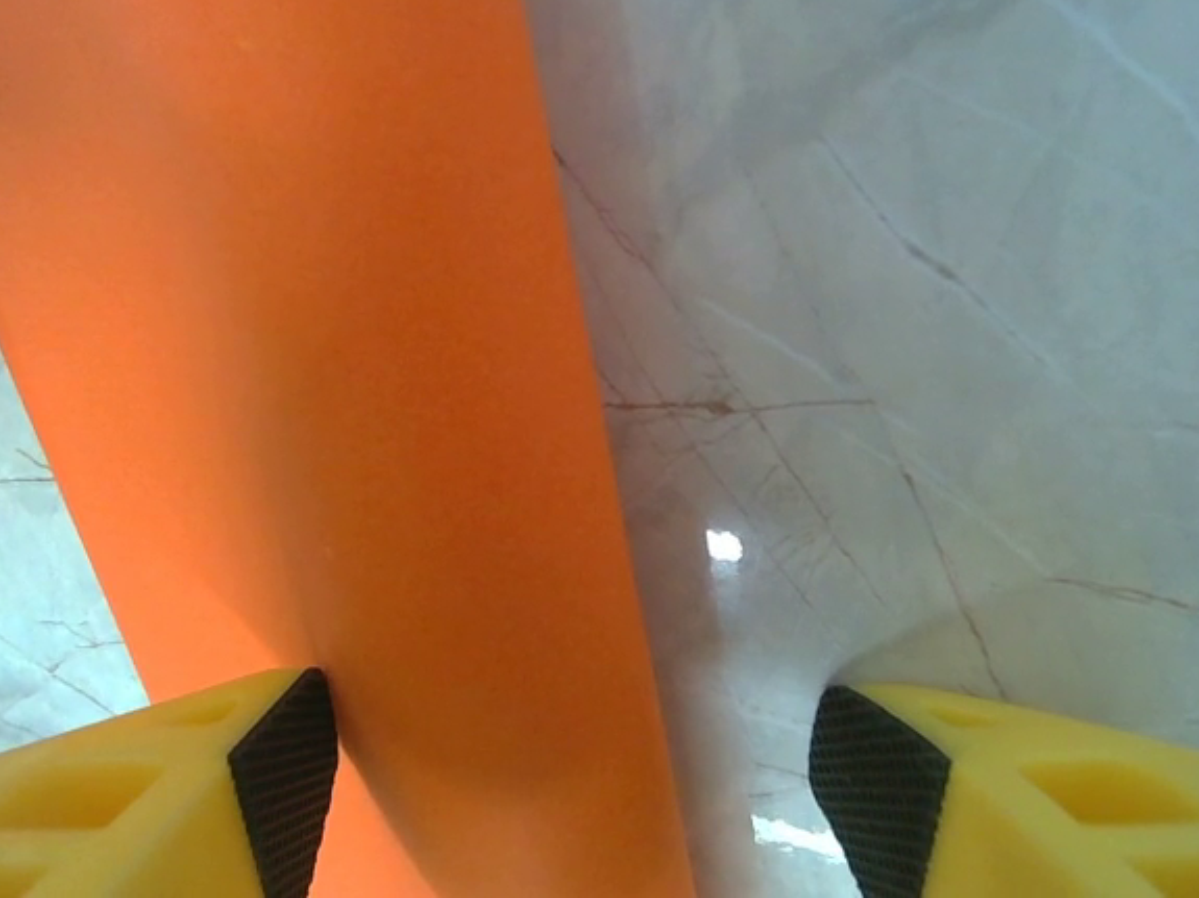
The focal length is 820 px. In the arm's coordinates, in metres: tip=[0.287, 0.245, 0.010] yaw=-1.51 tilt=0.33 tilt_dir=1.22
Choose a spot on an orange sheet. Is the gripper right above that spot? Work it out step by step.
Orange sheet: at (234, 136)
Where the gripper would land: (591, 699)
Error right in the image ≈ -0.037 m
Error up in the image ≈ 0.061 m
Image right, in the arm's axes = (cos(yaw), sin(yaw)) = (cos(-1.51), sin(-1.51)) = (0.061, -0.998)
Image up, in the arm's axes = (-sin(yaw), cos(yaw)) = (0.998, 0.061)
Move = error right × image right + error up × image up = -0.037 × (0.061, -0.998) + 0.061 × (0.998, 0.061) = (0.059, 0.041) m
Target = tip + move = (0.287, 0.245) + (0.059, 0.041) = (0.346, 0.286) m
Distance to move = √(0.059² + 0.041²) = 0.072 m
Lined up (within 0.02 m)? 0.072 ≥ 0.02, so no
